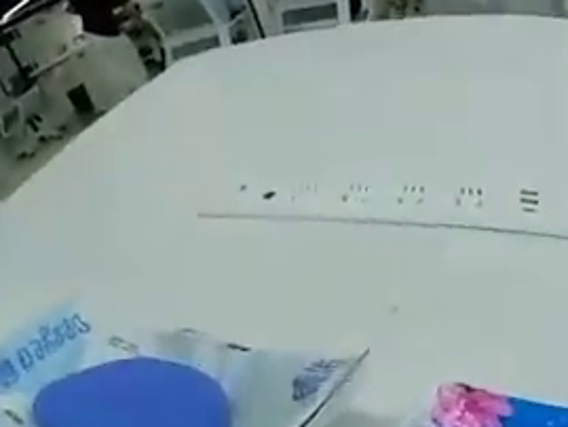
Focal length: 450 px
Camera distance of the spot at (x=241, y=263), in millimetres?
300 mm.

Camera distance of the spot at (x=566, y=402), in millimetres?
156 mm.

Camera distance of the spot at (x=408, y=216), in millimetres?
290 mm.

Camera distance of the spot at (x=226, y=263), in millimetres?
304 mm.

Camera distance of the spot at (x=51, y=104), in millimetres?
4161 mm.

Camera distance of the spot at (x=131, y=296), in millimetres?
305 mm.

